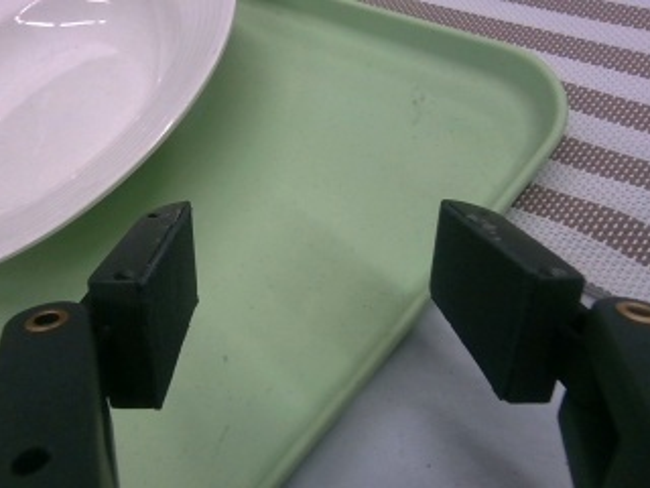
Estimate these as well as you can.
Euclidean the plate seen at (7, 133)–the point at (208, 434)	8 in
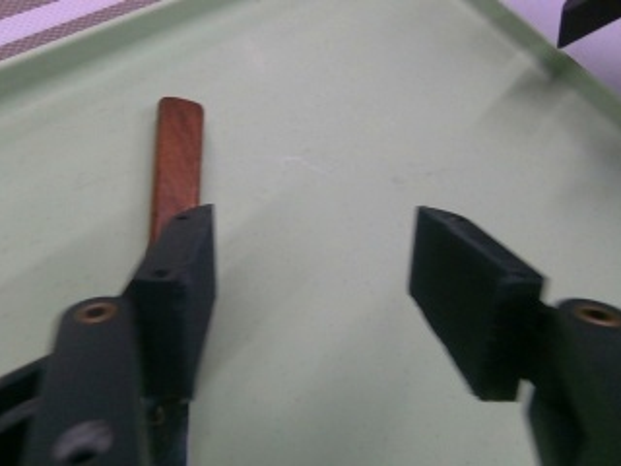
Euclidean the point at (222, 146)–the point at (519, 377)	5 in
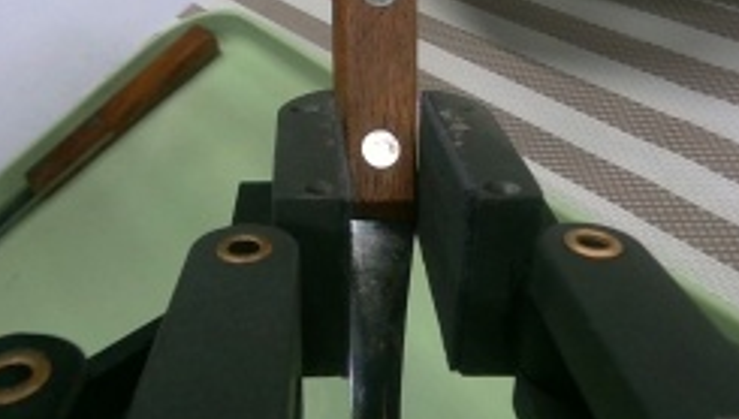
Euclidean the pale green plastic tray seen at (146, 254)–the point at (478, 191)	7 in
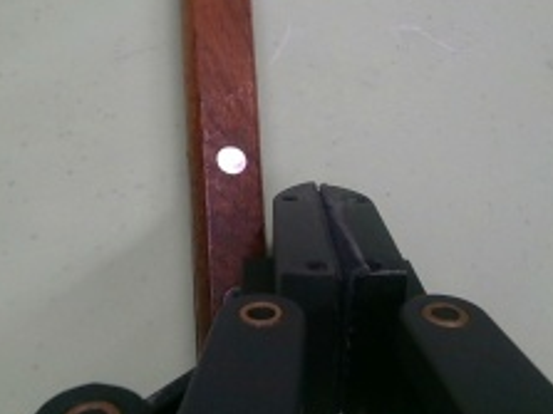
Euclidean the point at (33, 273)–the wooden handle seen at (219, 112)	2 in
